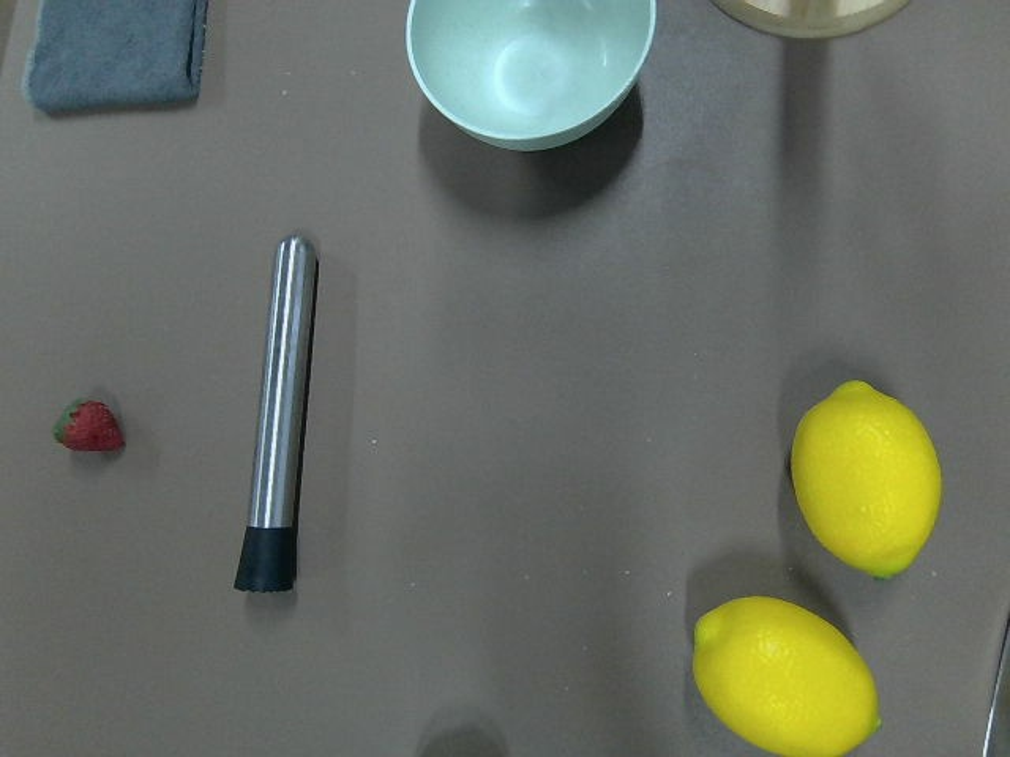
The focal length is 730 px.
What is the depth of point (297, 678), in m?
0.417
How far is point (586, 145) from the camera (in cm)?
43.2
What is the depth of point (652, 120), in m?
0.428
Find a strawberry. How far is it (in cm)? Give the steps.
Location: (86, 426)
Edge pixels: (89, 401), (89, 450)
Apparent size = 450 − 401 = 49 px
Real size ≈ 2.9 cm
Distance = focal length × real size ÷ apparent size = 730 × 2.9 ÷ 49 = 43.2 cm
